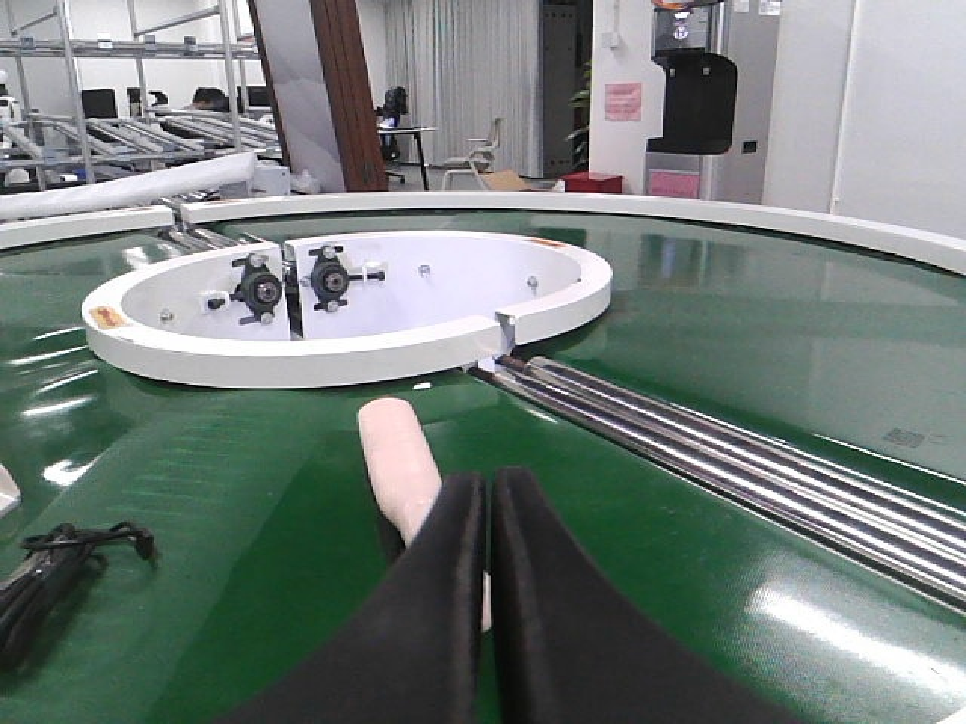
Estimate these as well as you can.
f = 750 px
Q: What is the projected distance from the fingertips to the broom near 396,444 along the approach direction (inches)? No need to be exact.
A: ~12 in
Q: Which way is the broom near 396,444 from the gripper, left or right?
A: left
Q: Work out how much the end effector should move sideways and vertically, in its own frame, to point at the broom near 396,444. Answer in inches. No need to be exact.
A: 2 in to the left, then 6 in down
